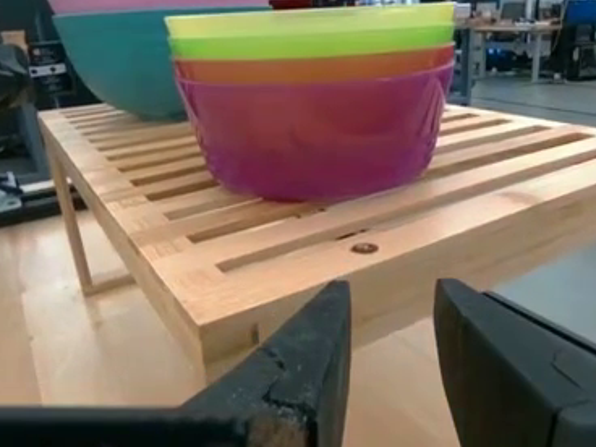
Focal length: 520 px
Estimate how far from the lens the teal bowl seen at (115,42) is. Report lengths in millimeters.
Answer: 314
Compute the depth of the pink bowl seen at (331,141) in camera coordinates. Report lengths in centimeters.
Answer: 18.9
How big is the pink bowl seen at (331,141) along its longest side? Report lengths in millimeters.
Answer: 95
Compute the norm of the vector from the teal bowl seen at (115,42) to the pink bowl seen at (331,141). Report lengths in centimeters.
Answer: 19.7
